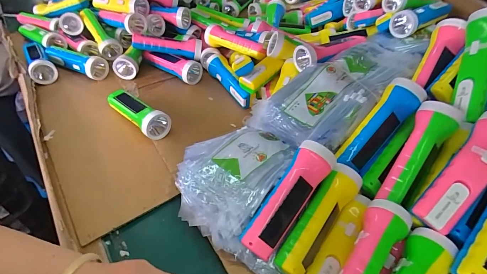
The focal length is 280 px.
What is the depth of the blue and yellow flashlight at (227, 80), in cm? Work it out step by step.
Opposite edges: (202, 51), (250, 103)
Actual size ~ 16.6 cm
Apparent size = sqrt((250 - 202)**2 + (103 - 51)**2) = 71 px
Depth = focal length * actual size / apparent size = 280 * 16.6 / 71 = 65.5 cm
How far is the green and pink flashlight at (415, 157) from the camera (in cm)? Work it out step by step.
Opposite edges: (446, 103), (382, 199)
Actual size ~ 15.7 cm
Apparent size = sqrt((446 - 382)**2 + (199 - 103)**2) = 115 px
Depth = focal length * actual size / apparent size = 280 * 15.7 / 115 = 38.2 cm
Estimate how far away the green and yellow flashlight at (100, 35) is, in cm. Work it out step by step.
Opposite edges: (79, 13), (117, 57)
Actual size ~ 15.4 cm
Apparent size = sqrt((117 - 79)**2 + (57 - 13)**2) = 58 px
Depth = focal length * actual size / apparent size = 280 * 15.4 / 58 = 74.3 cm
